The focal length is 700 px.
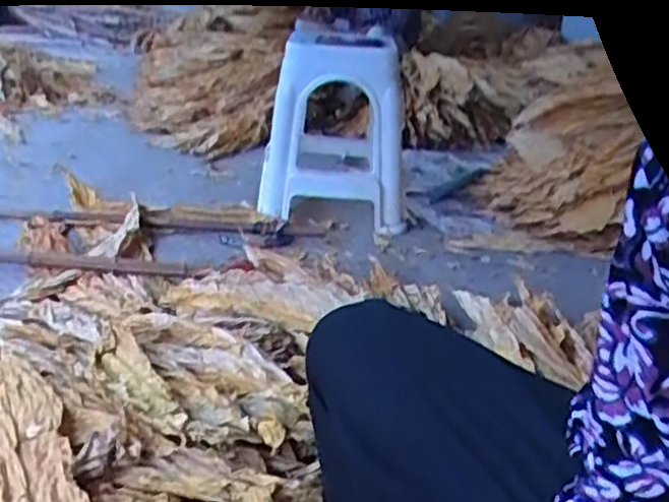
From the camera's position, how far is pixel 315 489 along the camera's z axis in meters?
0.778

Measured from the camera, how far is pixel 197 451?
766 mm

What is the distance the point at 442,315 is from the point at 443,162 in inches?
48.65

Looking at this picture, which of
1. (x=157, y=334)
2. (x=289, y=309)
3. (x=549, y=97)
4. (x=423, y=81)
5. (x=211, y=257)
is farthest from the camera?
(x=423, y=81)

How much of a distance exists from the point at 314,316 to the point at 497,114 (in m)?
1.844

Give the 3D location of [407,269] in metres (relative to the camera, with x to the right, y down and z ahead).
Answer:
(0.172, 0.044, 1.666)

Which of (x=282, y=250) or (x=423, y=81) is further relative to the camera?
(x=423, y=81)

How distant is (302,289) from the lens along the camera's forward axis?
1.295 meters

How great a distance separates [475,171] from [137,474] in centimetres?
180.0

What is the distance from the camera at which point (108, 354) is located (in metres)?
0.918

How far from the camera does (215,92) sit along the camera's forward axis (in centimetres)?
274.2

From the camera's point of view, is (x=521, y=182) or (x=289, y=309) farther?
(x=521, y=182)

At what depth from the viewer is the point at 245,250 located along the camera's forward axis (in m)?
1.672

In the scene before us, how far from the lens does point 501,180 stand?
82.42 inches

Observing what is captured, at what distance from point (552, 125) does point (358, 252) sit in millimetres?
759

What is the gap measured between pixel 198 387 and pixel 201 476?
15.3 centimetres

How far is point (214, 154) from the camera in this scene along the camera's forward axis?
2.447 m

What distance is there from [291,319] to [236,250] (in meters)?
0.544

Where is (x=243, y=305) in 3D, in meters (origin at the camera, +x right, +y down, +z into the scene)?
(-0.159, 0.095, 1.227)

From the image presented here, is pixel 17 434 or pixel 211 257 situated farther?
pixel 211 257

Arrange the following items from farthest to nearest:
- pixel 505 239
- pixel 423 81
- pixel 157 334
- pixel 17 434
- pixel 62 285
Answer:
pixel 423 81 > pixel 505 239 > pixel 62 285 > pixel 157 334 > pixel 17 434

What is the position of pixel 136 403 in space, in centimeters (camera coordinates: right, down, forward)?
(-23.1, 17.9, 82.2)

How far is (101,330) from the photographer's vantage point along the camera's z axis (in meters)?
1.003
